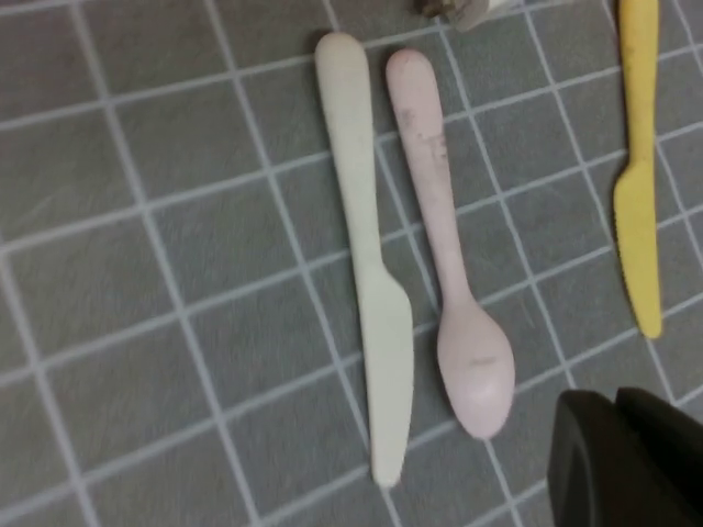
[request] Tell me by how much the surface at (597,235) is farther from the camera than the cream knife seen at (367,296). (Unit: metres)
[reply] 0.049
[request] How far is the spoon bowl seen at (473,373) from where the picture was taken (metres)?
[reply] 0.265
[request] Camera-to-surface at (515,388) range (metres)?
[reply] 0.282
[request] What's the depth to the surface at (376,484) (metres)?
[reply] 0.255
[request] Quick one: the surface at (391,327) nearer the lens than the surface at (540,23)?
[reply] yes
[request] Looking at this photo, what's the depth of the surface at (205,226) (metres)?
[reply] 0.250
[request] How far is the surface at (643,213) to the spoon bowl seen at (473,373) (metres)?
[reply] 0.124
[request] If I'm looking through this camera, how far away is the surface at (643,213) (metres)?
[reply] 0.317
